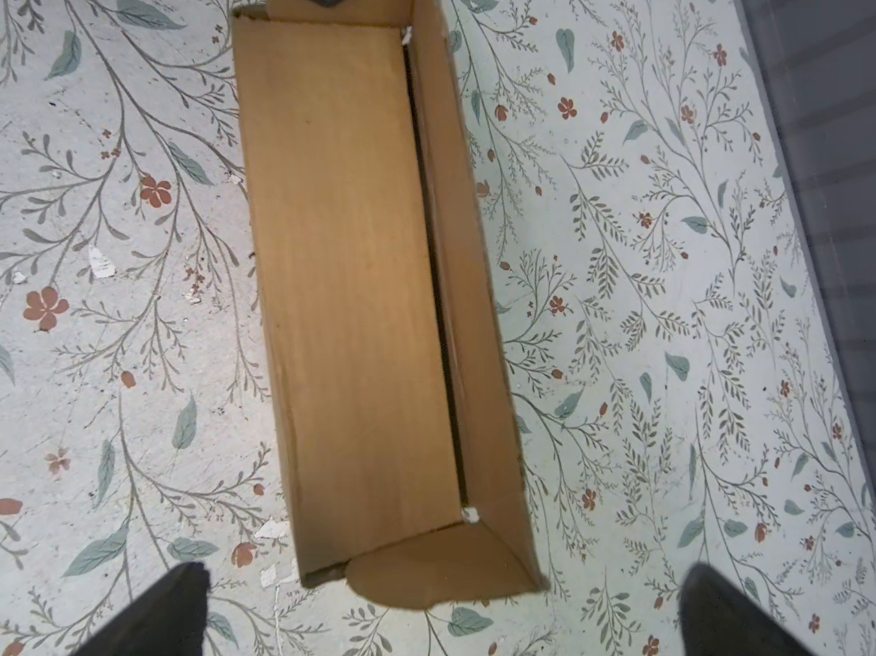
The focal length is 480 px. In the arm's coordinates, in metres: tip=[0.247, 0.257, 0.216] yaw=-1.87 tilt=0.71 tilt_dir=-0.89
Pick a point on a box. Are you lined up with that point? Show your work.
Box: at (401, 463)
Where the gripper would land if lowered vertically: (372, 518)
Offset right in the picture ≈ 0.008 m
Offset up in the picture ≈ 0.015 m
Picture right, in the arm's axes = (cos(yaw), sin(yaw)) = (cos(-1.87), sin(-1.87)) = (-0.295, -0.956)
Picture up, in the arm's axes = (-sin(yaw), cos(yaw)) = (0.956, -0.295)
Move = offset right · picture right + offset up · picture up = 0.008 · (-0.295, -0.956) + 0.015 · (0.956, -0.295) = (0.012, -0.012) m
Goal = tip + move = (0.247, 0.257) + (0.012, -0.012) = (0.259, 0.245) m
Length of the move = √(0.012² + (-0.012)²) = 0.017 m
Lined up (within 0.02 m)? 0.017 < 0.02, so yes
